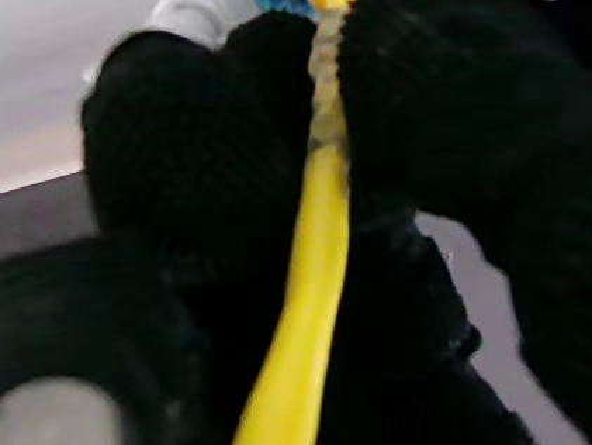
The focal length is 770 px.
How far is pixel (383, 89) from me, looking through this camera? Answer: about 8.8 centimetres
How far is pixel (557, 352) from me, looking through this camera? Answer: about 6.8 centimetres
How far is pixel (173, 209) from me, looking through this camera? Answer: about 9.2 centimetres
How far is pixel (23, 420) from me, looking through this camera? Answer: about 6.8 centimetres
How far is pixel (453, 168) from me, looking through this camera? Answer: about 7.9 centimetres
How far is pixel (539, 324) from me, looking through this camera? Answer: about 7.0 centimetres
